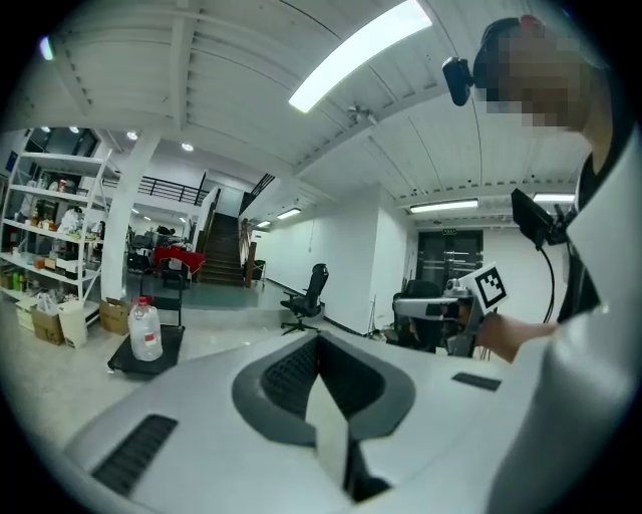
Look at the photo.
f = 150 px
Input: Guess how far the spot at (407, 192) is from the lens.
A. 2.68 metres
B. 4.03 metres
C. 9.11 metres
D. 6.06 metres
Output: A.
Input: Guess how far the spot at (426, 177) is from the lens.
A. 2.06 metres
B. 1.18 metres
Output: A.
Input: Guess how far the spot at (439, 204) is from the lens.
A. 2.05 metres
B. 1.24 metres
C. 0.75 metres
Output: A.
Input: Guess how far the spot at (390, 212) is from the lens.
A. 5.03 metres
B. 2.90 metres
C. 8.72 metres
Output: B.
Input: Guess how far the spot at (305, 245) is from the lens.
A. 2.11 metres
B. 4.20 metres
Output: B.
Input: Guess how far the spot at (362, 265) is from the lens.
A. 2.68 metres
B. 5.90 metres
Output: A.
Input: What's the distance between the spot at (362, 265) and the spot at (390, 212)?
A. 2.71 metres
B. 5.60 metres
C. 0.63 metres
D. 1.31 metres
Output: D.
